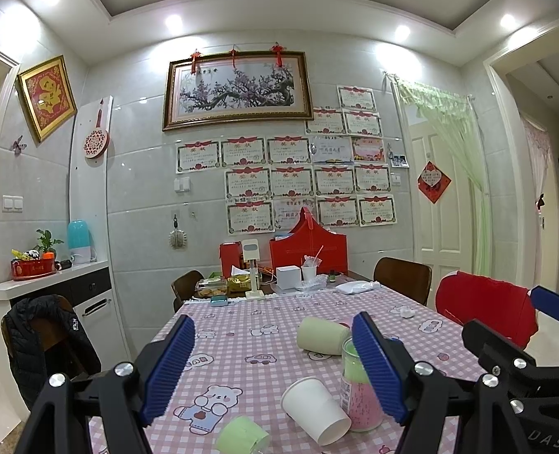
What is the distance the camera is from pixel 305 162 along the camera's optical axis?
1.557 m

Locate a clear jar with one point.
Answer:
(358, 387)

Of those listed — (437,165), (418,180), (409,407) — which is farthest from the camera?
(418,180)

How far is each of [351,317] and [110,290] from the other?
4.875ft

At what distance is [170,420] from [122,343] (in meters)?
1.492

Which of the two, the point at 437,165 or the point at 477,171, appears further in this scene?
the point at 437,165

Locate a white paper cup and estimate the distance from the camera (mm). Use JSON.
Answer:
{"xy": [314, 410], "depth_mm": 260}

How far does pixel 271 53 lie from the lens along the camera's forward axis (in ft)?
4.995

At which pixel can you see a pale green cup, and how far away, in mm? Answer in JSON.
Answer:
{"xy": [321, 336], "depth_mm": 489}

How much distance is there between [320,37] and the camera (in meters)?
1.573

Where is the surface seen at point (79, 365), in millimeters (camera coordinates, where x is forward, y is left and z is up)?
(744, 894, -592)

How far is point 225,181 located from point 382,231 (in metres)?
1.062

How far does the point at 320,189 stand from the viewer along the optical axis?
156.5cm

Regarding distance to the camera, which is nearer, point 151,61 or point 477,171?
point 151,61

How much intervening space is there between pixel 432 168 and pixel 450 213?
19.26 inches

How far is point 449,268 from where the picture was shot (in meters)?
2.098

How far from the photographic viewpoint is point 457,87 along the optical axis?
1.734 m

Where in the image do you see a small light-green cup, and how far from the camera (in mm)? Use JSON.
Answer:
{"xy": [241, 437], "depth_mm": 215}

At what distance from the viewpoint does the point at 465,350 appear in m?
0.395

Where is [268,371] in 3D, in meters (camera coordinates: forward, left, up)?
(0.450, 0.020, -0.286)

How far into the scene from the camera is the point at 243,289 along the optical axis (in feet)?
3.585
